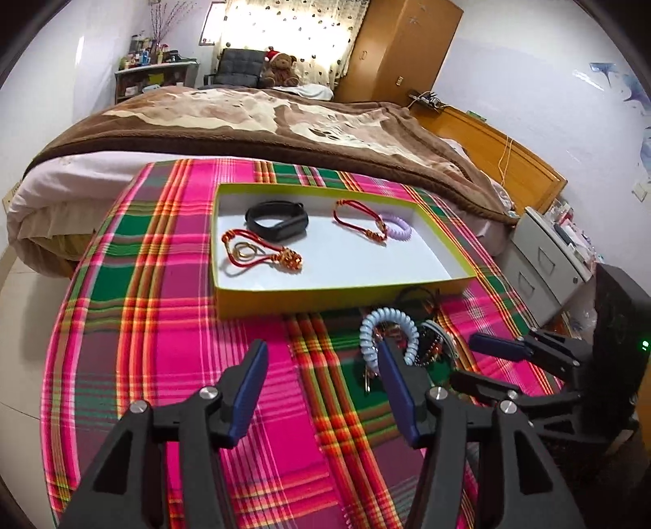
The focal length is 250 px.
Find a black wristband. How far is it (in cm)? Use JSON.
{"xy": [295, 224], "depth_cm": 24.3}
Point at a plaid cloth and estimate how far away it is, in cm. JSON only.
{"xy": [138, 329], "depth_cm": 14.1}
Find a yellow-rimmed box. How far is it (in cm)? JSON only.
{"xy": [346, 270], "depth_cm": 24.4}
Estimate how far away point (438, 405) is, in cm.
7.0
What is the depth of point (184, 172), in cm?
29.2
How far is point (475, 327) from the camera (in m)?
0.247
